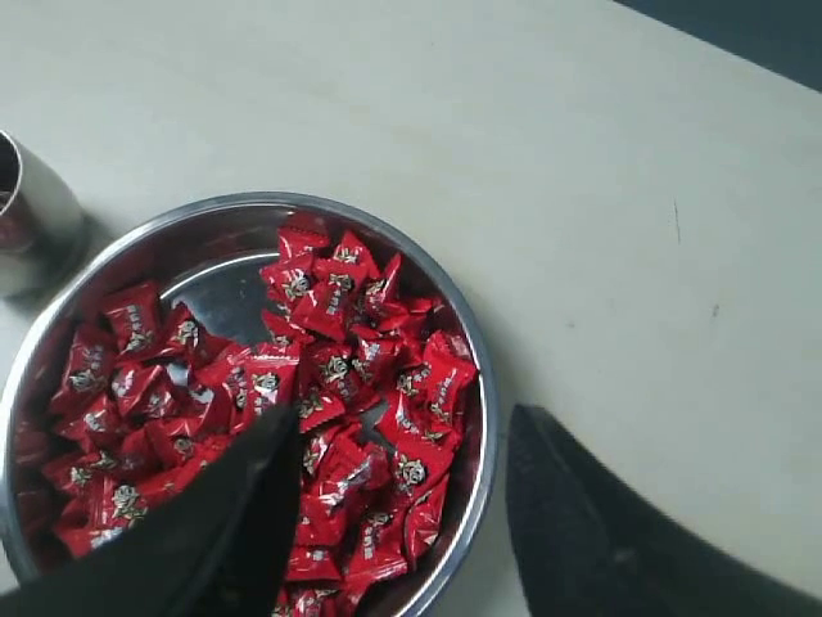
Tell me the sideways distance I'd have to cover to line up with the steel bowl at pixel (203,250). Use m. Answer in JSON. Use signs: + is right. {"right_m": -0.109}
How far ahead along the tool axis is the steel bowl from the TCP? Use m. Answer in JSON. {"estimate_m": 0.232}
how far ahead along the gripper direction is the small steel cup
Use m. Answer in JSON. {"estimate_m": 0.204}
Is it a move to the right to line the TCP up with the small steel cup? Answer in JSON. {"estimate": false}
